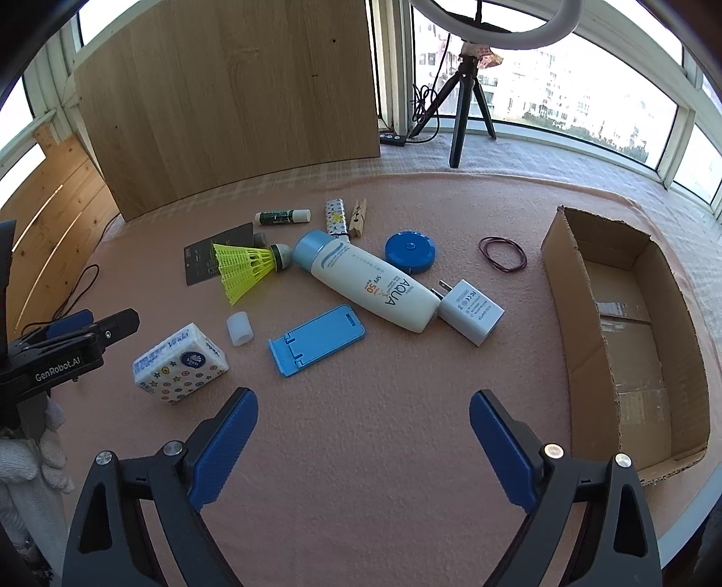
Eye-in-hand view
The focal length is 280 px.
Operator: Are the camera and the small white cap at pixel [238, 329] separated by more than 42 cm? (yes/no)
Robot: No
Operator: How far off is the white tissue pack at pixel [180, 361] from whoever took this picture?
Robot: Approximately 0.184 m
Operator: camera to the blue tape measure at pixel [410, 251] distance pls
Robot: Approximately 0.261 m
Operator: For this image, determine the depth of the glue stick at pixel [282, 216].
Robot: Approximately 0.310 m
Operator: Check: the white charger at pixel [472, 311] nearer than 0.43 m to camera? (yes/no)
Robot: Yes
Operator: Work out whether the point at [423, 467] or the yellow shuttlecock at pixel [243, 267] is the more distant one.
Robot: The yellow shuttlecock at pixel [243, 267]
